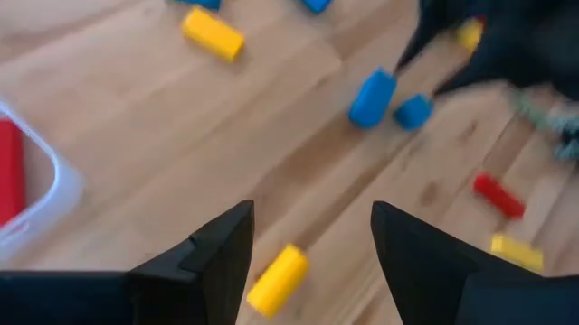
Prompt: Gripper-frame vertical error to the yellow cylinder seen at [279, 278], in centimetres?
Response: down 13.2 centimetres

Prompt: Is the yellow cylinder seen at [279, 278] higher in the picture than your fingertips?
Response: no

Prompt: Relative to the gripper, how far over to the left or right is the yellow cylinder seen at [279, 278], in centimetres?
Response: left 2.2 centimetres

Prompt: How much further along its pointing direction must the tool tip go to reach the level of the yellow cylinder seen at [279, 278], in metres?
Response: ~0.118 metres

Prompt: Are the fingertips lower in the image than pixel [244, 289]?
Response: no

